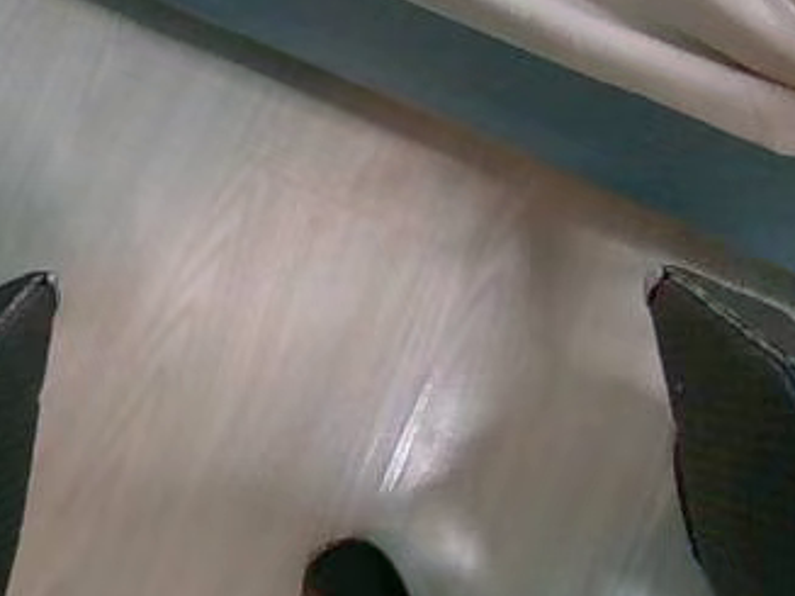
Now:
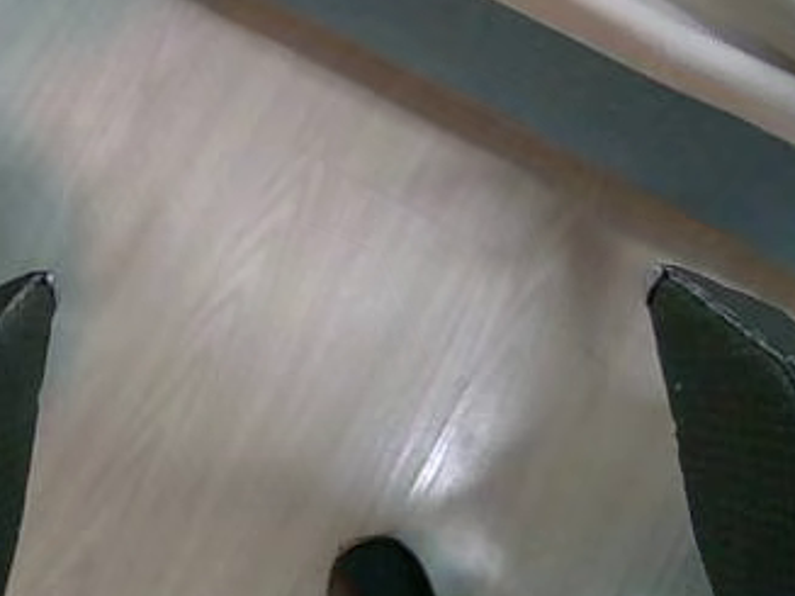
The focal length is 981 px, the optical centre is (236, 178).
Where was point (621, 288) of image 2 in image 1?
[572, 275]
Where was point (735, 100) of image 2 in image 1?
[648, 86]
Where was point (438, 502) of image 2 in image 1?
[406, 500]
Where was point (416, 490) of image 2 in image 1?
[384, 489]
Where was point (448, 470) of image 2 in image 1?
[413, 468]
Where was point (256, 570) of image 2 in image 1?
[230, 584]
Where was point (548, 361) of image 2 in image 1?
[503, 351]
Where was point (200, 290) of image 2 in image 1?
[154, 308]
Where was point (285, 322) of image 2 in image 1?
[241, 333]
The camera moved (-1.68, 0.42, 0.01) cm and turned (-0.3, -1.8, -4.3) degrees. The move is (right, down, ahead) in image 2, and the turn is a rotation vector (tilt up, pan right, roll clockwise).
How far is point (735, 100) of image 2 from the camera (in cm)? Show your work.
In image 1: (648, 86)
Lens distortion: small
With the camera's turn undone = (648, 86) rotated by (0.3, 1.8, 4.3) degrees = (691, 112)
Parallax in x = 691 - 735 = -44 px
Pixels from centre = 691 - 236 = 455 px
Depth = (focal length * move right - pixels from centre * move ahead) / parallax = (981 * (-1.68) - 455 * 0.01) / (-44) = (-1648.08 - 4.55) / (-44) = -1652.63 / (-44) = 37.6 cm
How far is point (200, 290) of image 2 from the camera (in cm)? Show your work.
In image 1: (154, 308)
Lens distortion: small
With the camera's turn undone = (154, 308) rotated by (0.3, 1.8, 4.3) degrees = (176, 297)
Parallax in x = 176 - 200 = -24 px
Pixels from centre = 176 - 236 = -60 px
Depth = (focal length * move right - pixels from centre * move ahead) / parallax = (981 * (-1.68) - (-60) * 0.01) / (-24) = (-1648.08 - (-0.6)) / (-24) = -1647.48 / (-24) = 68.6 cm
